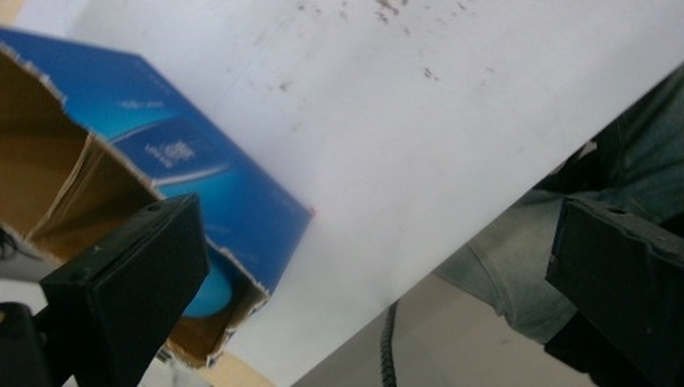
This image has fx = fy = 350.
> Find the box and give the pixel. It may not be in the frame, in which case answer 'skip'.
column 145, row 162
